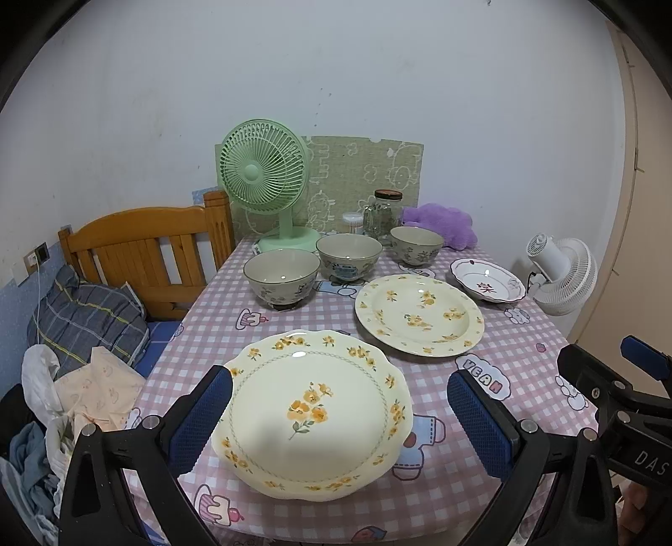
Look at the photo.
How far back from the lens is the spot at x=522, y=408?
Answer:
0.251 m
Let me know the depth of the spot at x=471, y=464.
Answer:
0.201 m
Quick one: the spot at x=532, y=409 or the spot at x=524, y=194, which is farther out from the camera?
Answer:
the spot at x=524, y=194
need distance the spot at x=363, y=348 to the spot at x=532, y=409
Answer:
0.252 m
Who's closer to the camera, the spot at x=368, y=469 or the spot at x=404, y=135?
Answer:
the spot at x=368, y=469
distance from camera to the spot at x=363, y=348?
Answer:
0.310 m
